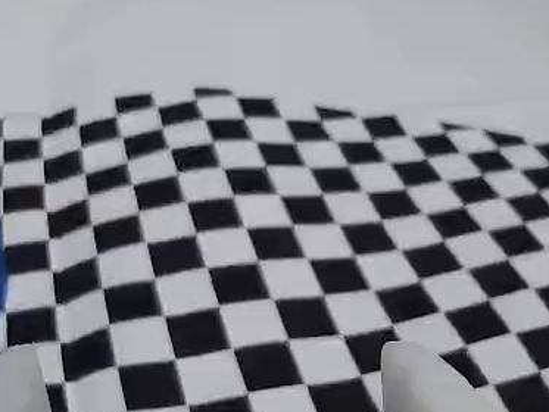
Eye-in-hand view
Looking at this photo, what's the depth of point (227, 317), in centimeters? About 28.5cm
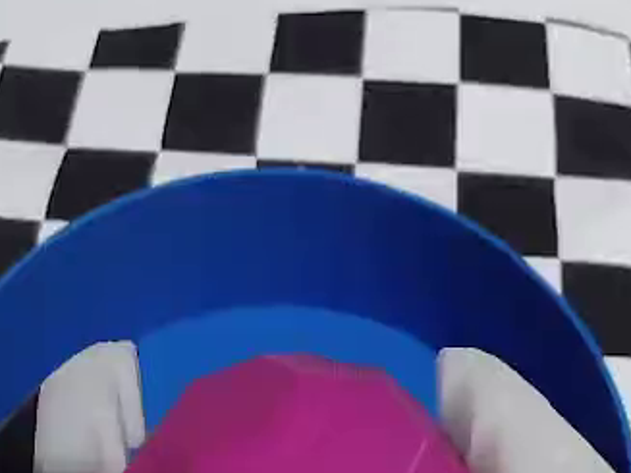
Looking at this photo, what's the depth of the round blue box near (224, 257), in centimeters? About 18.0cm
